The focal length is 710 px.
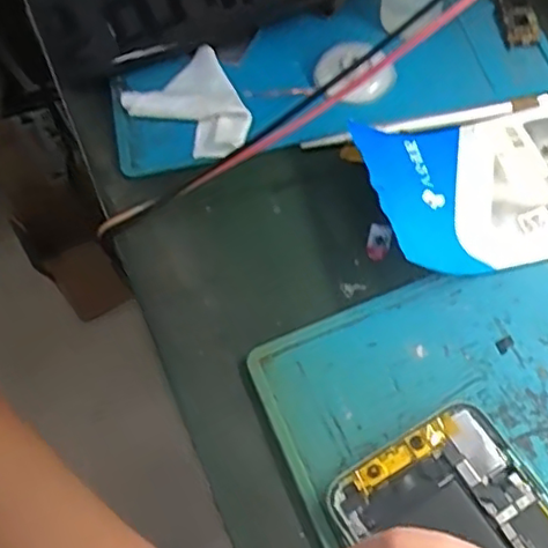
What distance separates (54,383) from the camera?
4.231 ft

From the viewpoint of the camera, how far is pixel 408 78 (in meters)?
0.398

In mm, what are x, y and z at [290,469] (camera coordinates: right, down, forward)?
(7, 80, 291)

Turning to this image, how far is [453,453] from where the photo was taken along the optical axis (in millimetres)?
281

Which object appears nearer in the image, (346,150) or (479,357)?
(479,357)

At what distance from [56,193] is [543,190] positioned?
0.981 meters

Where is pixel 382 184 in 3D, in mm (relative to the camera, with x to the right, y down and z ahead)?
(50, -42, 328)

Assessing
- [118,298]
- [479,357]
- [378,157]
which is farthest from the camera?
[118,298]

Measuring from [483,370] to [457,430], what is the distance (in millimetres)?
34

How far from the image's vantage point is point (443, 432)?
0.934 ft

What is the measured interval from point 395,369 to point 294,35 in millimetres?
209

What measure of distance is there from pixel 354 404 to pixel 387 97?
0.584 ft

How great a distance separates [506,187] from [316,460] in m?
0.165

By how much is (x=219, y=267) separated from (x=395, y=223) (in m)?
0.089

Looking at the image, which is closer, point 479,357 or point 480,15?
point 479,357

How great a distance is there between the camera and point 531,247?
1.087 feet

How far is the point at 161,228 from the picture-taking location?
358 millimetres

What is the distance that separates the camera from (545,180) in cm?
34.6

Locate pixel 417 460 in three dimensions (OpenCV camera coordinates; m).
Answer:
(0.058, 0.075, 0.283)

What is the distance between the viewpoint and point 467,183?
1.152 ft

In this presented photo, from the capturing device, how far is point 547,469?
280 millimetres

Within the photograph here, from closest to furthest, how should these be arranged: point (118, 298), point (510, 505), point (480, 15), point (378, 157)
point (510, 505) → point (378, 157) → point (480, 15) → point (118, 298)

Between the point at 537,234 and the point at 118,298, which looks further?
the point at 118,298
